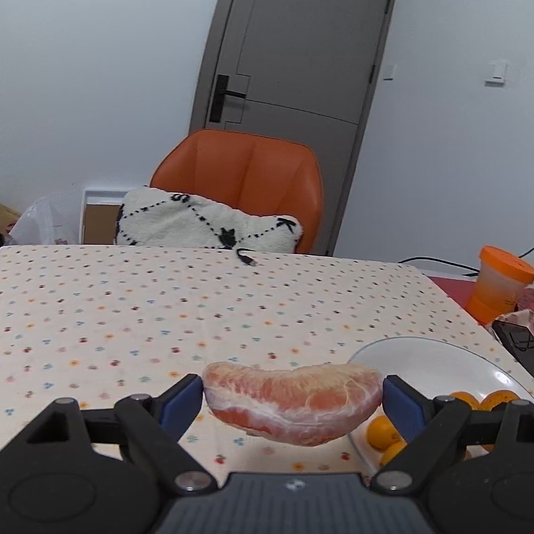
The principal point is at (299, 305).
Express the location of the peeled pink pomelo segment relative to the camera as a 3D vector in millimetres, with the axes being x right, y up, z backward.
(6, -39, -121)
